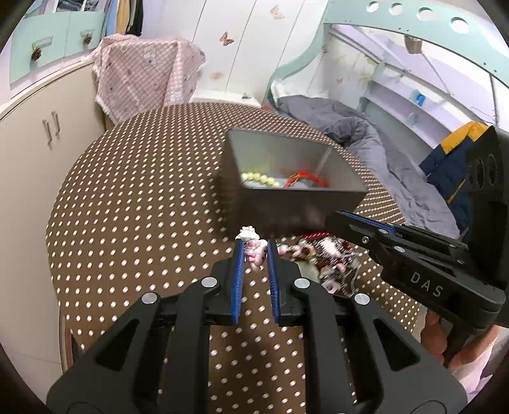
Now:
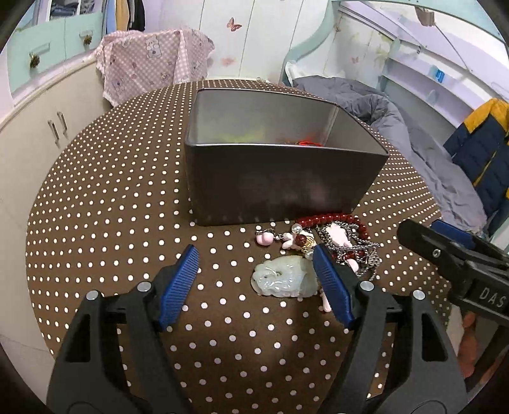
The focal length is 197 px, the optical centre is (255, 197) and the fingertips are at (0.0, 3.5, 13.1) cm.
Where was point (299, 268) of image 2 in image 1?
[305, 271]
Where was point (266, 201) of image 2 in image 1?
[279, 222]
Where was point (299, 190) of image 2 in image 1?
[301, 215]
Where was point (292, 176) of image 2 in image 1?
[297, 205]
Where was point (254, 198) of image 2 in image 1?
[274, 221]
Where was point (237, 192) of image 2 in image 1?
[265, 216]
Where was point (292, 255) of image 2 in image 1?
[299, 261]
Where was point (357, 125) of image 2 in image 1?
[345, 164]
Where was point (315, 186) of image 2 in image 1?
[311, 212]
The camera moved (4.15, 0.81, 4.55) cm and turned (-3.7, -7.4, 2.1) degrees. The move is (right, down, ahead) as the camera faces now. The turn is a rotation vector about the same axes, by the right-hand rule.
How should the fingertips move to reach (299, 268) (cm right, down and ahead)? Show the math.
Match in image 1: (305, 271)
Lens distortion: too large to triangulate
Depth ≈ 11.9 cm
Right of the camera ≈ 2.8 cm
Down from the camera ≈ 4.6 cm
Offset = (right, down, depth) − fingertips = (2.8, 4.6, 11.9) − (0.0, 3.5, 13.1) = (2.8, 1.1, -1.2) cm
Would closing now pinch that exact spot? maybe
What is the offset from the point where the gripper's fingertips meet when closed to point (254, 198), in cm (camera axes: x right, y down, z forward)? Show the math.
Match in image 1: (274, 221)
Lens distortion: small
With the camera's turn undone = (274, 221) rotated by (3.7, 7.4, -2.1) degrees = (301, 207)
Parallax in x = 301 − 254 = 47 px
Pixels from centre = 301 − 255 = 46 px
Depth = (focal length × move right − pixels from centre × move ahead) / parallax = (197 × 4.15 − 46 × 4.55) / 47 = (817.55 − 209.3) / 47 = 608.25 / 47 = 12.9 cm
Right of the camera = (x − centre x) × depth / focal length = (254 − 255) × 12.9 / 197 = -0.1 cm
Down from the camera = (y − centre y) × depth / focal length = (198 − 197) × 12.9 / 197 = 0.1 cm
Offset = (right, down, depth) − fingertips = (-0.1, 0.1, 12.9) − (0.0, 3.5, 13.1) = (-0.1, -3.4, -0.2) cm
Would closing now pinch that exact spot? no
